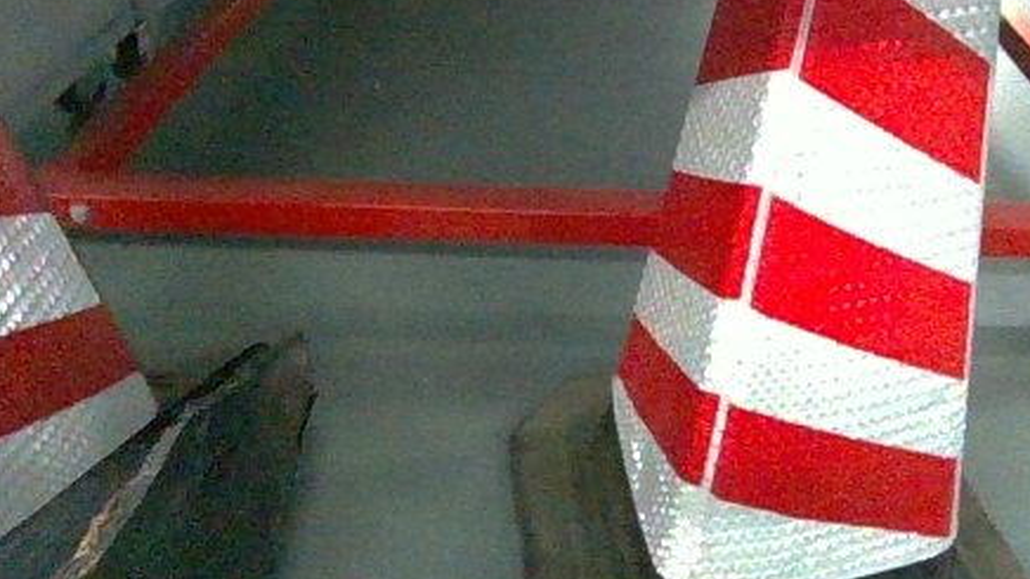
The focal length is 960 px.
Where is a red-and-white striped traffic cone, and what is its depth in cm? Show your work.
Location: (792, 381)
Opposite edges: (698, 77), (985, 102)
Size in pixels = sqrt((985 - 698)**2 + (102 - 77)**2) = 288 px
Real size ~ 16.0 cm
Distance = focal length * real size / size in pixels = 960 * 16.0 / 288 = 53.3 cm
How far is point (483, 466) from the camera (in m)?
0.803
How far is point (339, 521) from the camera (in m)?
0.752
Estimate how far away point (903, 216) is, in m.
0.509
